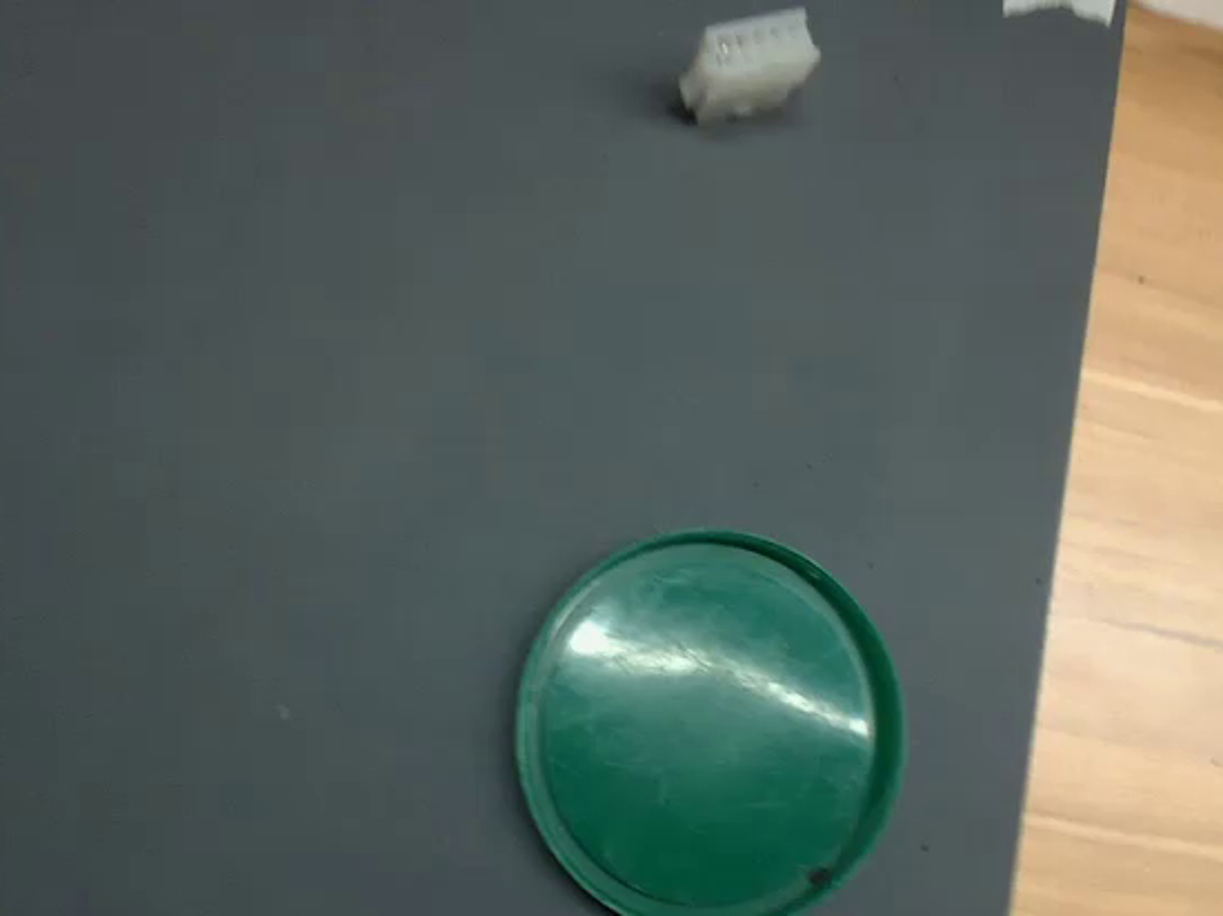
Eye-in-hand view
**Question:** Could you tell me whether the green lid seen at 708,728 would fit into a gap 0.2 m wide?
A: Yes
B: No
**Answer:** A

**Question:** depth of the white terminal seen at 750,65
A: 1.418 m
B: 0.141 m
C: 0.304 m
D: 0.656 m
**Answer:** C

